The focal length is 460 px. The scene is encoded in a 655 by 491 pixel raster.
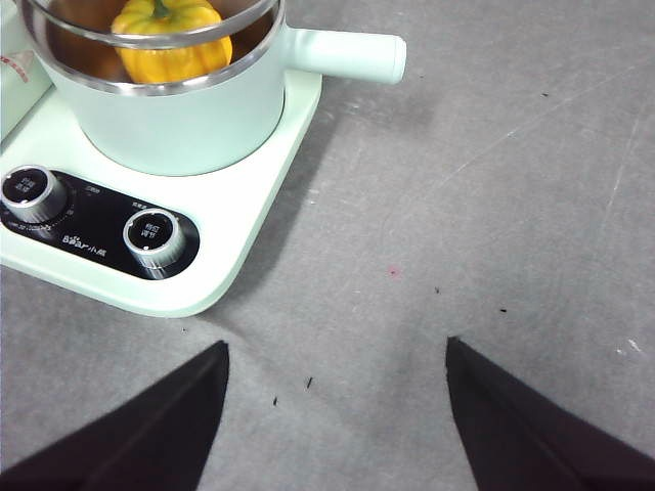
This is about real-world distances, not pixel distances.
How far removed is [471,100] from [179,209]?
11.91 inches

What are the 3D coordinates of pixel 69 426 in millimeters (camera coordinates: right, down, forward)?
(-171, 117, 298)

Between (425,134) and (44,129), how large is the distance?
1.016ft

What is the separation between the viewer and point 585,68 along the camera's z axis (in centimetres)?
49.2

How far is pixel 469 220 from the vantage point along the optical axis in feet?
1.295

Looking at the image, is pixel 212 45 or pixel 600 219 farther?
pixel 600 219

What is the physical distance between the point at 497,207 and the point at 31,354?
0.375m

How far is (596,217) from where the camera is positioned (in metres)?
0.408

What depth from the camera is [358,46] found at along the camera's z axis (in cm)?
30.6

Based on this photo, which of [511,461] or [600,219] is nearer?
[511,461]

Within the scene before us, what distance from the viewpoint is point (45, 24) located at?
0.282 meters

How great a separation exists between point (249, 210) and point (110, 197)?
0.302 ft

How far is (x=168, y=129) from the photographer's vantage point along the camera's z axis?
0.929ft

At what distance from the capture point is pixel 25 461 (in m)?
0.071

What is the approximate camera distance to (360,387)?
32.6 cm

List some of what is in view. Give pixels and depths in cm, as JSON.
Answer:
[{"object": "yellow-orange pumpkin", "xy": [174, 65], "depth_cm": 32.0}, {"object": "small steamer", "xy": [173, 114], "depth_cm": 27.3}]

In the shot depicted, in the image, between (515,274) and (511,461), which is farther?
(515,274)

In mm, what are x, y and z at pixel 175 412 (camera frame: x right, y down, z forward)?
(-31, 33, 90)
